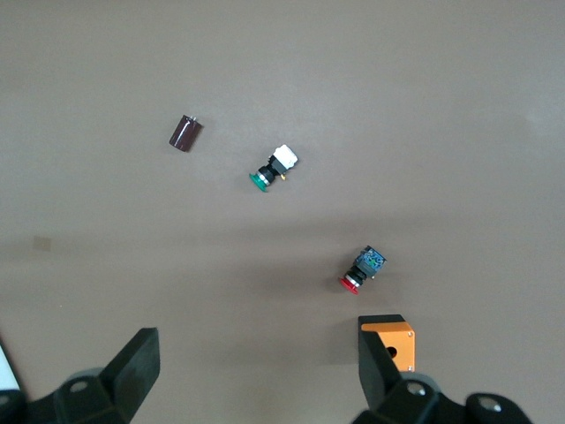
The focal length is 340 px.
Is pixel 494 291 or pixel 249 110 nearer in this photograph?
pixel 249 110

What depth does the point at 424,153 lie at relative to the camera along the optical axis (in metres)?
0.56

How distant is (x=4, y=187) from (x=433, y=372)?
81.2 cm

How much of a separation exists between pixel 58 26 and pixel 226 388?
2.202 feet

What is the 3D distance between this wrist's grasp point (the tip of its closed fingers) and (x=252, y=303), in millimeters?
445

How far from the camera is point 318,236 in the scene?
0.58 meters

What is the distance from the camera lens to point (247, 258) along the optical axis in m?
0.58

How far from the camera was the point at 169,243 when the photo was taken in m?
0.58

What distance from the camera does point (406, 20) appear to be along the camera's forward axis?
52.7 cm

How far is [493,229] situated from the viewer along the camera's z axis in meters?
0.57

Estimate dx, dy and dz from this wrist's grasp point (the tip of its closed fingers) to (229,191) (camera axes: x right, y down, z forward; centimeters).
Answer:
(-8.0, -9.7, 40.5)

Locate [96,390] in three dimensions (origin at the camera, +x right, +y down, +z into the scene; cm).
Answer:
(-5.8, 5.5, 10.4)

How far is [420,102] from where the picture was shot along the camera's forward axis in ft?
1.78

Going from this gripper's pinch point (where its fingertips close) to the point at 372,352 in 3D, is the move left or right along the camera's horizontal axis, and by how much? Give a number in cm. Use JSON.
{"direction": "right", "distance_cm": 4.4}

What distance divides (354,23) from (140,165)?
411 mm

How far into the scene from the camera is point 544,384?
60.7 cm

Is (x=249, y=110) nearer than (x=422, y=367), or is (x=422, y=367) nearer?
(x=249, y=110)

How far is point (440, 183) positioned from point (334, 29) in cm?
30.0

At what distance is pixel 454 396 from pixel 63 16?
92.3cm

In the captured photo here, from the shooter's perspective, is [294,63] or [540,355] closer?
[294,63]

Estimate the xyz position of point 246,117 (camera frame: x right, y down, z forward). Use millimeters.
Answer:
(-61, -156, 552)

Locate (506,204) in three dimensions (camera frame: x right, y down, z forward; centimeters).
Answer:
(36.9, -1.5, 56.4)

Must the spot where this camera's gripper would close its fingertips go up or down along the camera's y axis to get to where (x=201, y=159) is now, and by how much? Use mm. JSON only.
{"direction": "up", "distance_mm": 148}

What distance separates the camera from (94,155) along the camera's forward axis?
0.56 metres

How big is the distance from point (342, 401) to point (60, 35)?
30.80 inches
